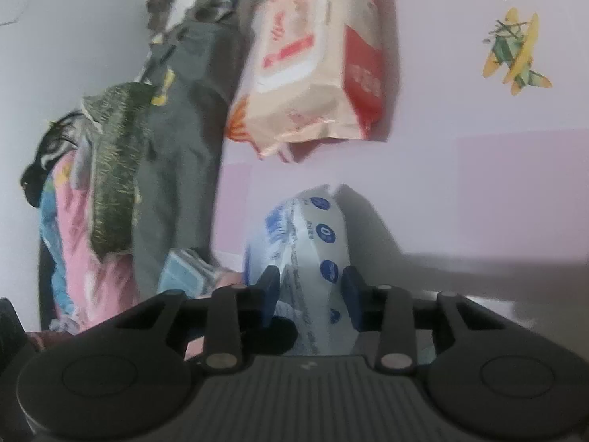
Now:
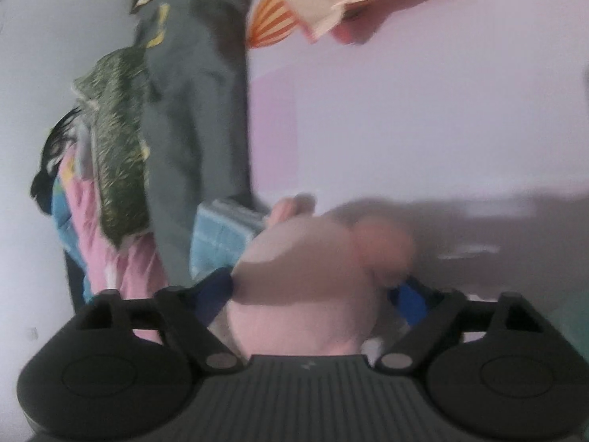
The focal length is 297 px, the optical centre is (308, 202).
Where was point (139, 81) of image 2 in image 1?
[140, 120]
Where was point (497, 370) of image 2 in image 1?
on the gripper
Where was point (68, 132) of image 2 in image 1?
[67, 133]
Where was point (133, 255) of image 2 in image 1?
[111, 269]
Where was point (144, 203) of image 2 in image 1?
[128, 229]
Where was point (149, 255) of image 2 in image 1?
[124, 273]
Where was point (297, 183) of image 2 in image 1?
[240, 251]
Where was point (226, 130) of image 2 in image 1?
[199, 199]
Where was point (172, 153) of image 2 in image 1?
[157, 205]
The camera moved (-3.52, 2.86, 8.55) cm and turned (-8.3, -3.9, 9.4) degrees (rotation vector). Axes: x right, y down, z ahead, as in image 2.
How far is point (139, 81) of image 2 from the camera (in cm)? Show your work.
Match in image 1: (140, 120)
Lens distortion: too large to triangulate
Estimated depth ≈ 44.6 cm
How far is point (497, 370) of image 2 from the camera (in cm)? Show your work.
Match in image 1: it moves with the camera, so can't triangulate
Estimated depth ≈ 4.7 cm
